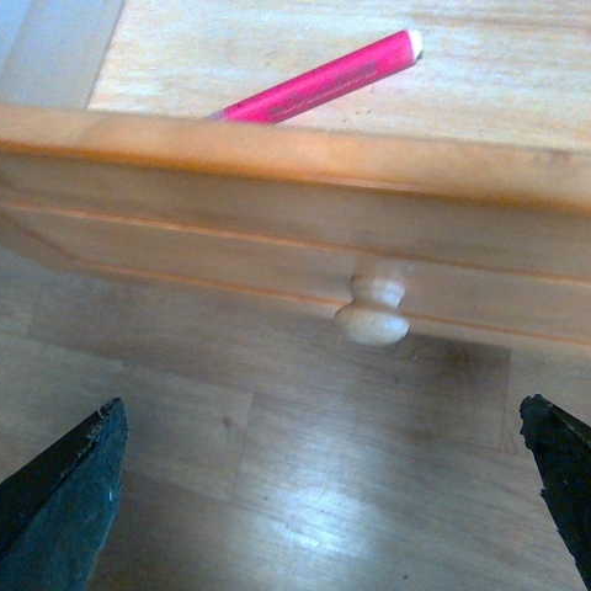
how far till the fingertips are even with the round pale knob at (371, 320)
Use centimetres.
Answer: 6 centimetres
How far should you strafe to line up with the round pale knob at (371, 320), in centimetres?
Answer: Right 2 centimetres
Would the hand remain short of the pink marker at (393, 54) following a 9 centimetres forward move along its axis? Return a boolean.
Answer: True
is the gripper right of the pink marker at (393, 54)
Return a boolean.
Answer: False
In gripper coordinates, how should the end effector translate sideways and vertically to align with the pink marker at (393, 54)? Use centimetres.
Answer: Right 5 centimetres; up 6 centimetres
